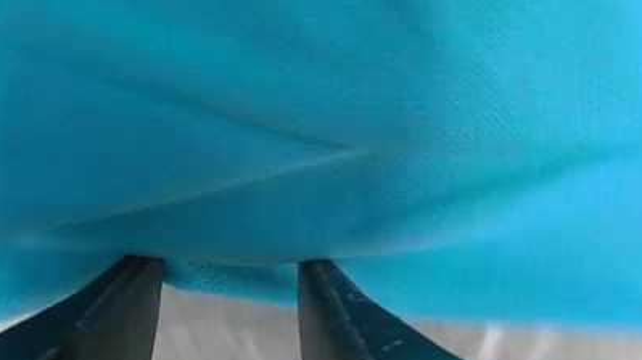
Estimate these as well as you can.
from the fingertips, is the teal cloth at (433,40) under 5 in away
Answer: yep
